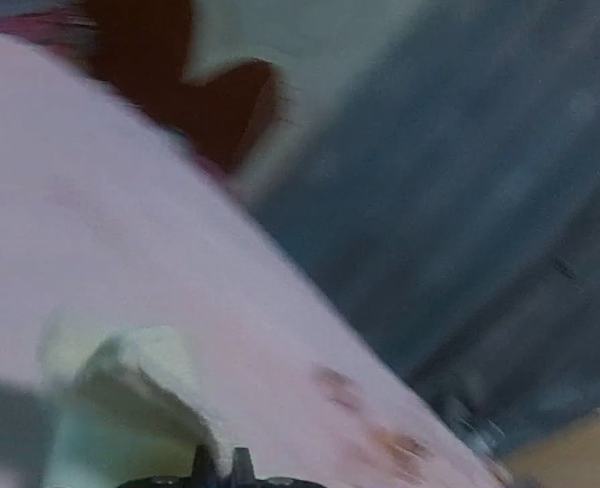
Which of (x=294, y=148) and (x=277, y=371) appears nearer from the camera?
(x=277, y=371)

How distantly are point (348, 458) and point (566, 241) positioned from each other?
1.312 meters

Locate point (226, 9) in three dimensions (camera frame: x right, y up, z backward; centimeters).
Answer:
(-21.9, 81.4, -156.8)

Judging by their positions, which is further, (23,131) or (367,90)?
(367,90)

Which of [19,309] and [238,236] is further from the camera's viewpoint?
[238,236]

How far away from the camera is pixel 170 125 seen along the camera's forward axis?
1612mm

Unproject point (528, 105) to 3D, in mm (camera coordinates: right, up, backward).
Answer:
(693, 440, -1359)

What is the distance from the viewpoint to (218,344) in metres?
0.323

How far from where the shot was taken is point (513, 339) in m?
1.451

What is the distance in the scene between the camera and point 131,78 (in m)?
1.620

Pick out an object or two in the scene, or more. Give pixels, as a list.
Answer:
- cream garment (128, 394)

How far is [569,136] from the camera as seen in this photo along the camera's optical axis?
4.388 feet

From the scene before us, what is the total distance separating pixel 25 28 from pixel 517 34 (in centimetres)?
145.6

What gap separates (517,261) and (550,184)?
256 mm

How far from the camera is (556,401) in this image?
141.6 cm

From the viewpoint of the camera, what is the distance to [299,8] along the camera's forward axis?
1.535m

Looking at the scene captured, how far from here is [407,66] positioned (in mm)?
1445

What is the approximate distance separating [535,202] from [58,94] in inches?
52.73
